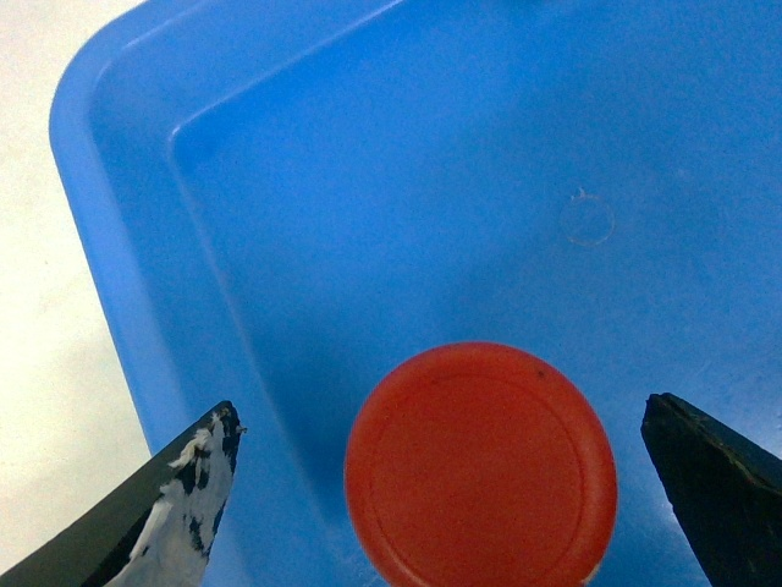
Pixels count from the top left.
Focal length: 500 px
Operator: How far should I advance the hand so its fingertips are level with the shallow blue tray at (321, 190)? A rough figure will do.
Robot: Roughly 9 cm ahead of the tips.
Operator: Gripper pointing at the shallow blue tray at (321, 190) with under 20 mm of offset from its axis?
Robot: no
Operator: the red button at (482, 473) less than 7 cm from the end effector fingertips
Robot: yes
